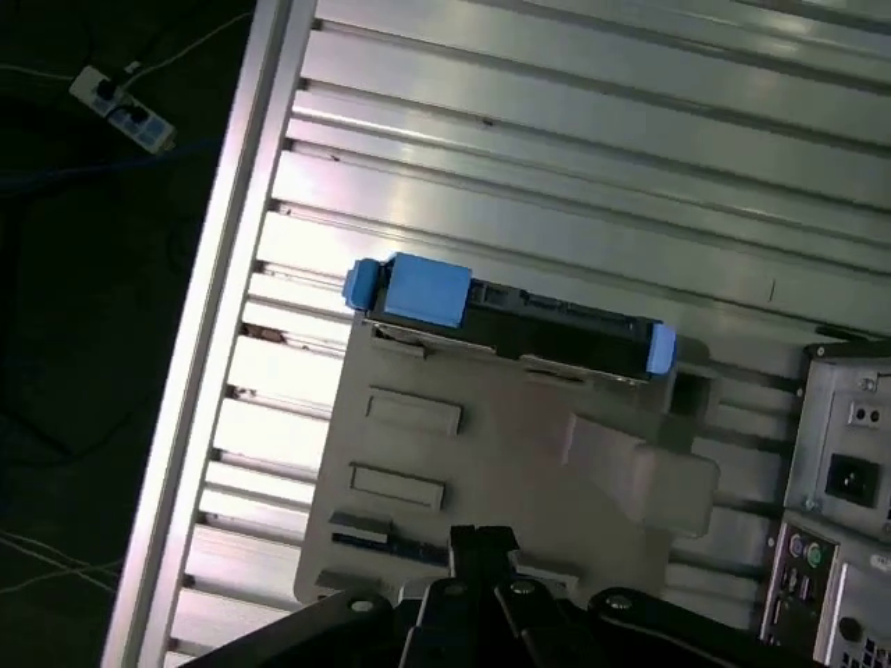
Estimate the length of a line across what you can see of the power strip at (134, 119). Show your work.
True size ≈ 24.0 cm
Edge pixels: (77, 76), (170, 146)
Size in the image = √((170 − 77)² + (146 − 76)²) = 116 px
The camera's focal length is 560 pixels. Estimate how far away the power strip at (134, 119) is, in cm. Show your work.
Distance from the camera = focal length × true size ÷ size in the image = 560 × 24.0 ÷ 116 = 115.9 cm
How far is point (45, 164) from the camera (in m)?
1.156
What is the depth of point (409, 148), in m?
0.348
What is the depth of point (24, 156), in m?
1.157
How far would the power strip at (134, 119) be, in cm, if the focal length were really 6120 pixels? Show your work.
Distance from the camera = focal length × true size ÷ size in the image = 6120 × 24.0 ÷ 116 = 1266.2 cm
